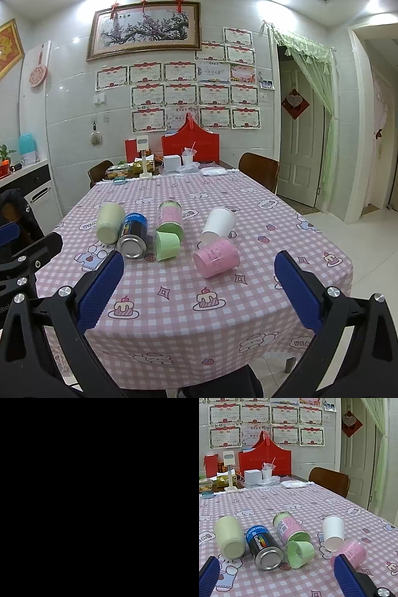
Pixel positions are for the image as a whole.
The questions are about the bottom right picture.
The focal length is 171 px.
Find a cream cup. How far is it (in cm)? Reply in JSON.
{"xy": [230, 537], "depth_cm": 38.7}
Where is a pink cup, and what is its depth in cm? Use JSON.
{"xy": [354, 551], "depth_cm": 33.8}
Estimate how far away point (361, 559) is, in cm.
33.9
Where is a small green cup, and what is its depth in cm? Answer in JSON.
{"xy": [300, 554], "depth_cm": 35.9}
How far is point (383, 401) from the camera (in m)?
1.60
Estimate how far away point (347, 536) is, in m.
0.50
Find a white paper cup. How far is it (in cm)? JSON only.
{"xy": [333, 532], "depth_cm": 42.2}
